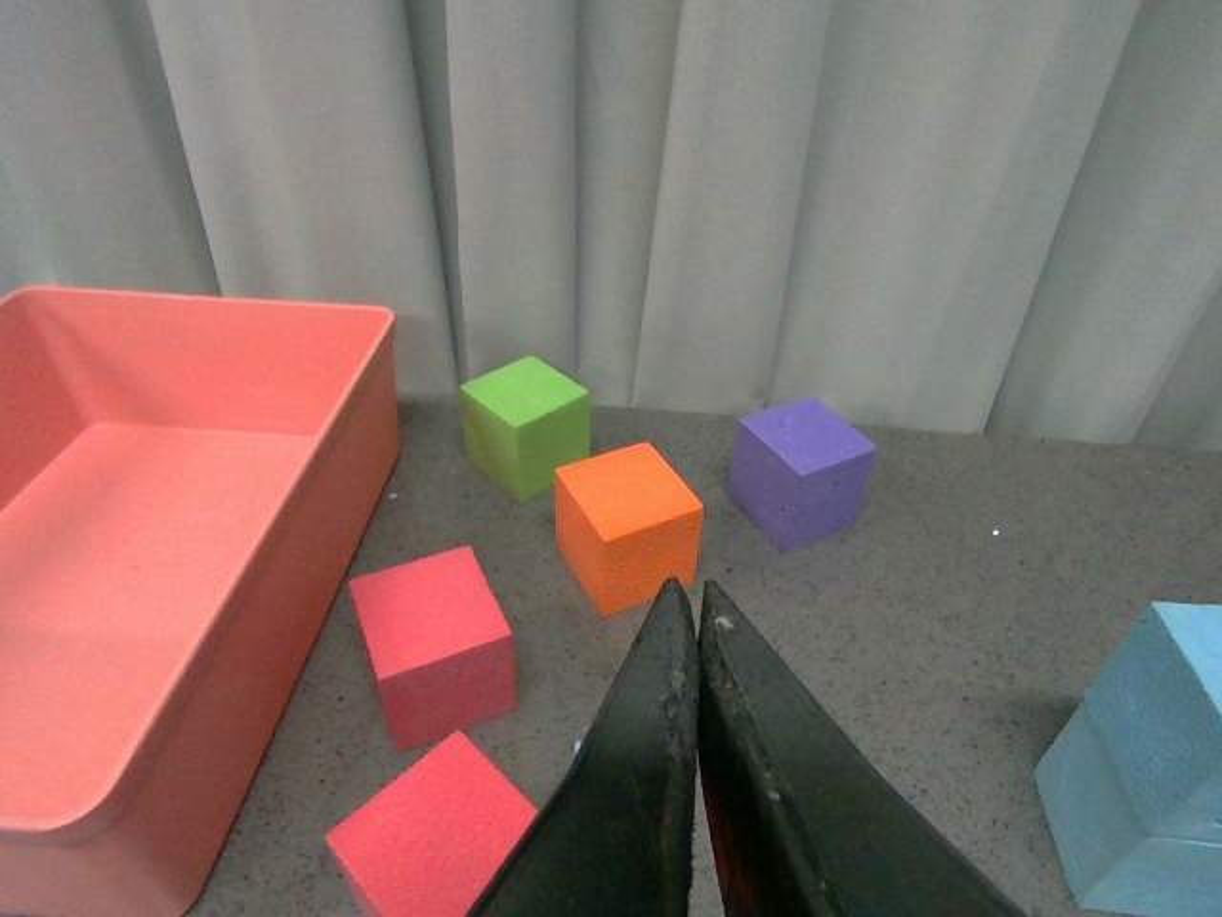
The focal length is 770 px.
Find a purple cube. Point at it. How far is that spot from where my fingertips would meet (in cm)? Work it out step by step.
Where the fingertips would meet: at (687, 608), depth ≈ 10.2 cm
Purple cube: at (799, 469), depth ≈ 42.7 cm
Ahead = object depth - fingertip depth = 42.7 - 10.2 = 32.5 cm
Right of the fingertips ≈ 9.5 cm
Down from the fingertips ≈ -1.9 cm
Total distance = sqrt(ahead^2 + right^2 + down^2) = sqrt(32.5^2 + 9.5^2 + (-1.9)^2) = 33.9 cm
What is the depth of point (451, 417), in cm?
56.5
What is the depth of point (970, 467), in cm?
54.7
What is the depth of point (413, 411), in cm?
57.1
